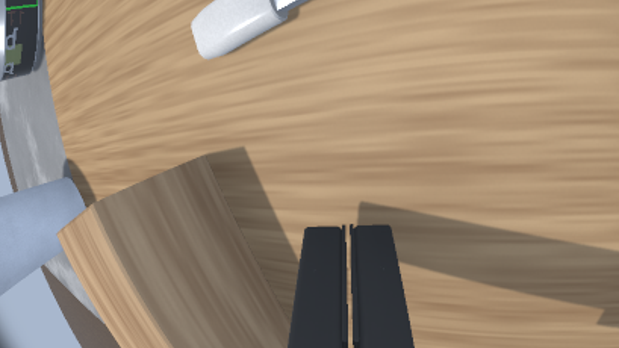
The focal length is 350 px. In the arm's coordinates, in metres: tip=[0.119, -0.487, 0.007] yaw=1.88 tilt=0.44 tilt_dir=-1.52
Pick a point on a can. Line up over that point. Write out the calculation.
Can: at (12, 23)
Spot straight below the gripper: (363, 229)
Offset right in the picture: about -0.229 m
Offset up in the picture: about 0.102 m
Picture right, in the arm's axes = (cos(yaw), sin(yaw)) = (cos(1.88), sin(1.88)) = (-0.304, 0.953)
Picture up, in the arm's axes = (-sin(yaw), cos(yaw)) = (-0.953, -0.304)
Move = offset right * picture right + offset up * picture up = -0.229 * (-0.304, 0.953) + 0.102 * (-0.953, -0.304) = (-0.028, -0.249) m
New position = tip + move = (0.119, -0.487) + (-0.028, -0.249) = (0.091, -0.736) m
Length of the move = sqrt((-0.028)^2 + (-0.249)^2) = 0.251 m
Lined up before the move (within 0.02 m)? 0.251 >= 0.02, so no
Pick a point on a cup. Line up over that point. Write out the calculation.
Cup: at (11, 236)
Spot straight below the gripper: (363, 229)
Offset right in the picture: about -0.201 m
Offset up in the picture: about -0.027 m
Picture right, in the arm's axes = (cos(yaw), sin(yaw)) = (cos(1.88), sin(1.88)) = (-0.304, 0.953)
Picture up, in the arm's axes = (-sin(yaw), cos(yaw)) = (-0.953, -0.304)
Move = offset right * picture right + offset up * picture up = -0.201 * (-0.304, 0.953) + (-0.027) * (-0.953, -0.304) = (0.087, -0.183) m
New position = tip + move = (0.119, -0.487) + (0.087, -0.183) = (0.206, -0.670) m
Length of the move = sqrt(0.087^2 + (-0.183)^2) = 0.203 m
Lined up before the move (within 0.02 m)? 0.203 >= 0.02, so no
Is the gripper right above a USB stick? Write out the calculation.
USB stick: at (253, 6)
Spot straight below the gripper: (363, 229)
Offset right in the picture: about -0.028 m
Offset up in the picture: about 0.066 m
Picture right, in the arm's axes = (cos(yaw), sin(yaw)) = (cos(1.88), sin(1.88)) = (-0.304, 0.953)
Picture up, in the arm's axes = (-sin(yaw), cos(yaw)) = (-0.953, -0.304)
Move = offset right * picture right + offset up * picture up = -0.028 * (-0.304, 0.953) + 0.066 * (-0.953, -0.304) = (-0.054, -0.047) m
New position = tip + move = (0.119, -0.487) + (-0.054, -0.047) = (0.065, -0.534) m
Length of the move = sqrt((-0.054)^2 + (-0.047)^2) = 0.072 m
Lined up (within 0.02 m)? 0.072 >= 0.02, so no
